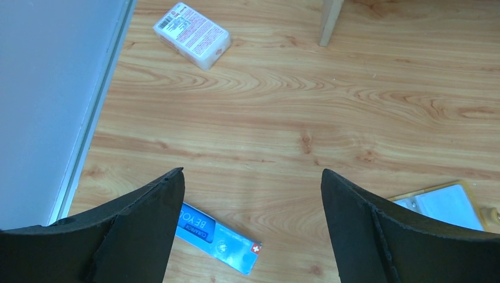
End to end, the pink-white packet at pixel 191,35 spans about 11.3 cm.
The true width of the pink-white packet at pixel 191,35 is 7.3 cm.
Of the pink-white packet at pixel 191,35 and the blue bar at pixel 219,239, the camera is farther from the pink-white packet.
